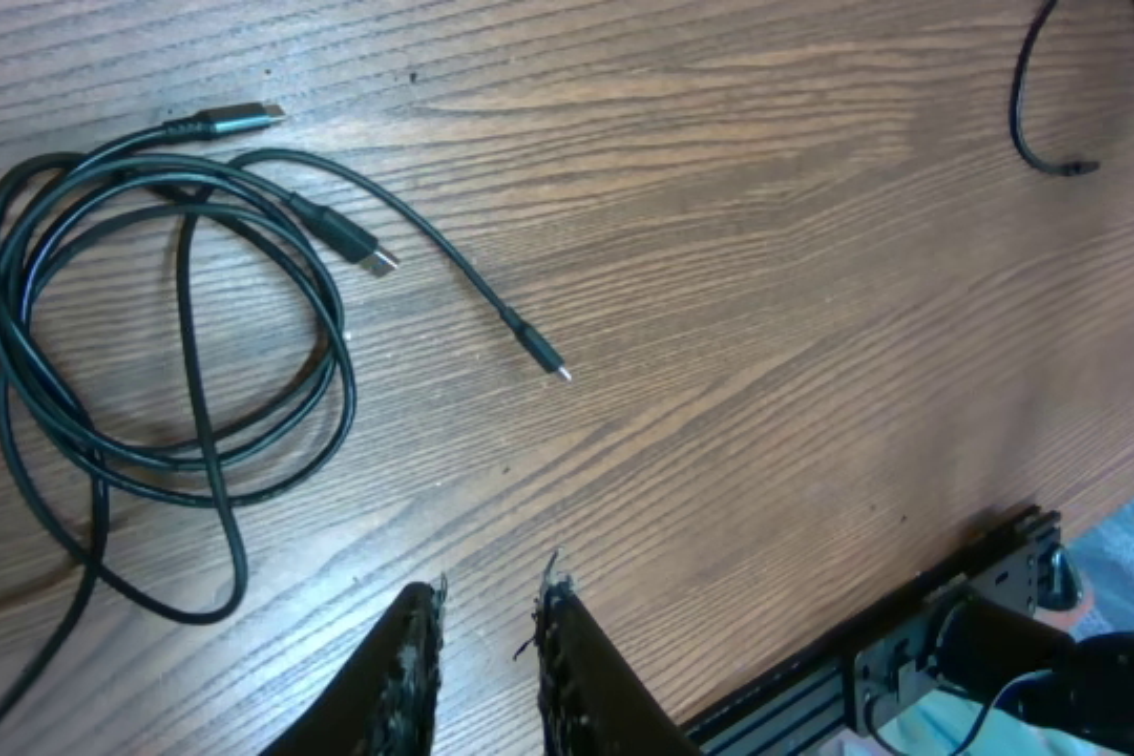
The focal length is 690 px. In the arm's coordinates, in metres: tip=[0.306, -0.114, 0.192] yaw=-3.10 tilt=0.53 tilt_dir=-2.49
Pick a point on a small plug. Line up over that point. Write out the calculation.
Small plug: pixel (345, 238)
Spot straight below the gripper: (281, 387)
Gap right in the picture ~ 0.025 m
Gap up in the picture ~ 0.060 m
Picture right, in the arm's axes = (cos(yaw), sin(yaw)) = (cos(-3.10), sin(-3.10)) = (-0.999, -0.042)
Picture up, in the arm's axes = (-sin(yaw), cos(yaw)) = (0.042, -0.999)
Move = gap right * picture right + gap up * picture up = 0.025 * (-0.999, -0.042) + 0.060 * (0.042, -0.999) = (-0.022, -0.061) m
Target = tip + move = (0.306, -0.114) + (-0.022, -0.061) = (0.284, -0.175) m
Length of the move = sqrt((-0.022)**2 + (-0.061)**2) = 0.065 m
Lined up before moving (within 0.02 m)? 0.065 >= 0.02, so no
